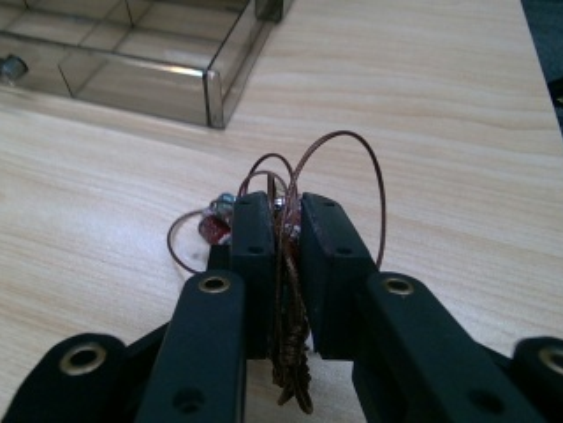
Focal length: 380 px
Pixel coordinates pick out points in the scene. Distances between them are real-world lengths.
Measure how far the spot at pixel 345,118 and the spot at pixel 372,221 are from each other.
Answer: 0.059 m
What's the camera-distance offset of the spot at pixel 345,118 beyond the spot at pixel 264,258?
Answer: 0.109 m
How far is the spot at pixel 44,50 away from the spot at pixel 111,282?
Answer: 0.112 m
